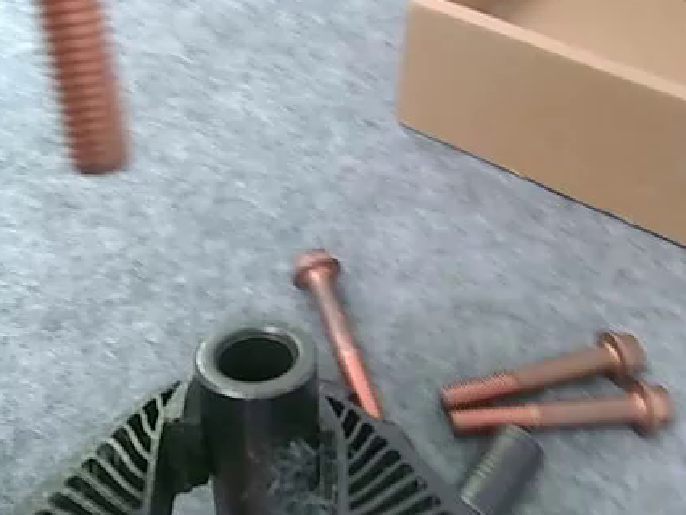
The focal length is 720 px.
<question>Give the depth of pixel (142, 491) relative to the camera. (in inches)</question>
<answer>4.0 inches</answer>
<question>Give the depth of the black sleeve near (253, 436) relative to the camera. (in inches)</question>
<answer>4.4 inches</answer>
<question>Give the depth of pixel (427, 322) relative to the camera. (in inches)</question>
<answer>11.4 inches</answer>
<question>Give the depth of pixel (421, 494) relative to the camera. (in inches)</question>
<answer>3.9 inches</answer>
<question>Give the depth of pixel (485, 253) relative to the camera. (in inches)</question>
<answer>12.3 inches</answer>
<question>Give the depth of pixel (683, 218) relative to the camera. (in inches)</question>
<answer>12.1 inches</answer>
